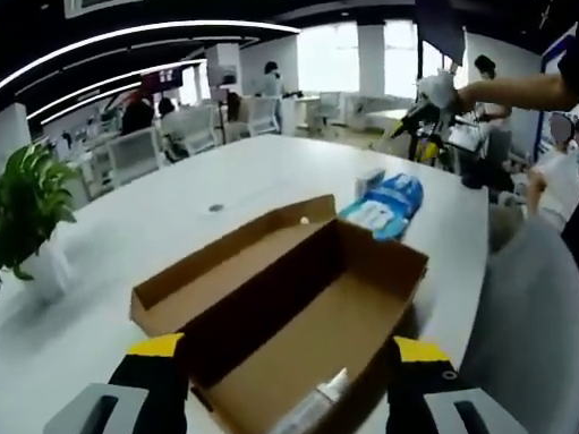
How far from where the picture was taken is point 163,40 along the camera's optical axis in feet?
11.274

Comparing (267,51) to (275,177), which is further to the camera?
(267,51)

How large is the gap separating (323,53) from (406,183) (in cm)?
508.1

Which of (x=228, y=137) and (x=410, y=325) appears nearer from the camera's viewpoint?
(x=410, y=325)

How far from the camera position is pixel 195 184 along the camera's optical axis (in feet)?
2.499

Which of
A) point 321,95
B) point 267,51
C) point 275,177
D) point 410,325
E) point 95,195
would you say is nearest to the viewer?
point 410,325

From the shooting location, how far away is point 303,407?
178 millimetres

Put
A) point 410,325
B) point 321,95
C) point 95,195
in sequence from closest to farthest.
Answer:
1. point 410,325
2. point 95,195
3. point 321,95

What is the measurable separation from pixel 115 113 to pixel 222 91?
9.623 feet

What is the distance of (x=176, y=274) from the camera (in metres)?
0.342

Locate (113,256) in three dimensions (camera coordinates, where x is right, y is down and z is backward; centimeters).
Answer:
(-41.3, 8.8, -44.7)

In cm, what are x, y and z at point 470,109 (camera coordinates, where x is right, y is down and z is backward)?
(39.3, -24.0, -37.0)

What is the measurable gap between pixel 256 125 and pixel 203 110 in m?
0.800

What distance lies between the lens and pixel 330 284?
0.357 metres

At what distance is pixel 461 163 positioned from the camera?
1629mm

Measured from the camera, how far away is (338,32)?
12.501ft

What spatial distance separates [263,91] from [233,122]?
28.16 inches

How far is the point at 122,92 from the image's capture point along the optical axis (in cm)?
462.6

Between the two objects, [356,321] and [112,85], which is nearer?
[356,321]

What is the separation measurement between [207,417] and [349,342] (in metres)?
0.198

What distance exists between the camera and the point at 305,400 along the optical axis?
0.608 ft

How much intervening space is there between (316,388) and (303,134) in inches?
178.05

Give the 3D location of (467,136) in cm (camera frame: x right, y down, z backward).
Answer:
(95.2, -44.5, -97.1)
